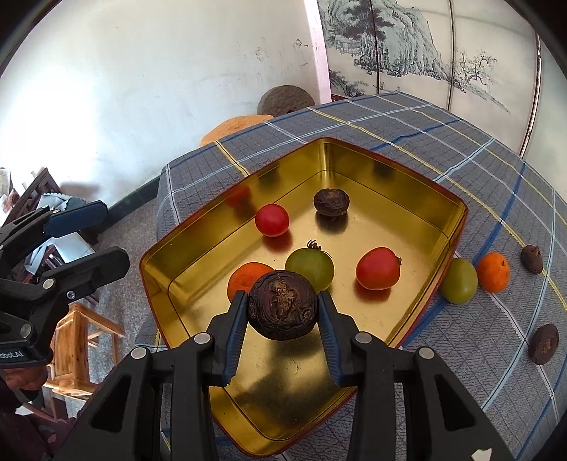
Question: Tell me whether the green fruit at [459, 279] is left or right of the green tomato at [310, 268] in the image.
Answer: right

Question: Is a gripper opening of 0.052 metres wide enough to fit around the dark wrinkled fruit at [331, 202]?
Answer: yes

Question: Which way does the orange fruit at [246, 275] have to go in the picture to reach the dark wrinkled fruit at [331, 202]? Up or down?
Answer: up

Question: The dark wrinkled fruit at [331, 202] is fixed in place; which horizontal direction should the gold tin at [198, 227] be shifted to reach it?
Answer: right

